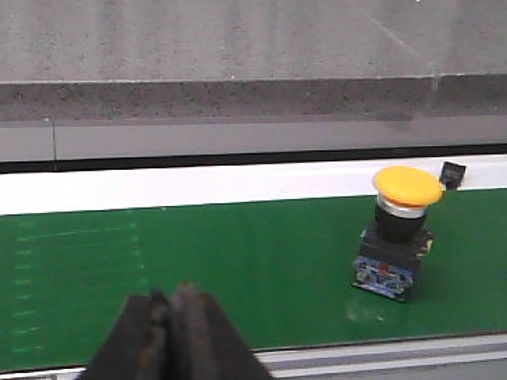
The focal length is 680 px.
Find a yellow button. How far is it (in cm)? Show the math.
Location: (407, 185)
Edges: (375, 186), (440, 186)
Span in the image = 440 - 375 = 65 px
Real span: about 3.8 cm
Distance from the camera = focal length * real span / span in the image = 680 * 3.8 / 65 = 39.8 cm
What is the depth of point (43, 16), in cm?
78.0
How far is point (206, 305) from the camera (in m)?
0.109
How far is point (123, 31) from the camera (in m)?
0.749
